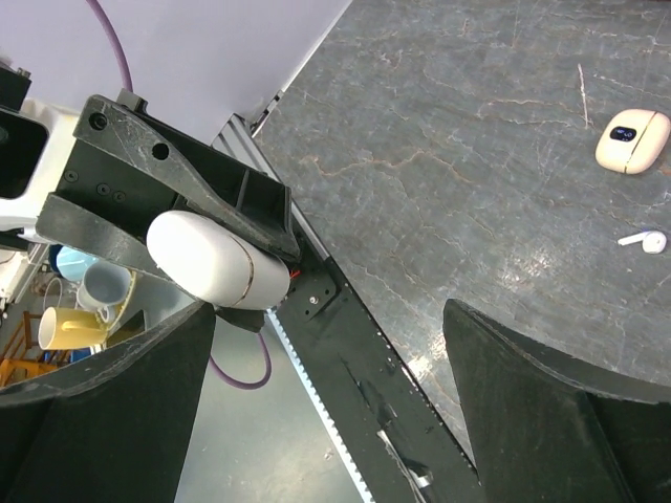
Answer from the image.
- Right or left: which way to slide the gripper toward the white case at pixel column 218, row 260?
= left
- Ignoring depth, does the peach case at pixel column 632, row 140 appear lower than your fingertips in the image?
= no
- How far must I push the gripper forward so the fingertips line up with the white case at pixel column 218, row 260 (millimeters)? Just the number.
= 6
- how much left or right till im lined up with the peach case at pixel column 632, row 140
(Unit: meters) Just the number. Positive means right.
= 0.252
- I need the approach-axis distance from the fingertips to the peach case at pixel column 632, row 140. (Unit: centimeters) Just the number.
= 20.7
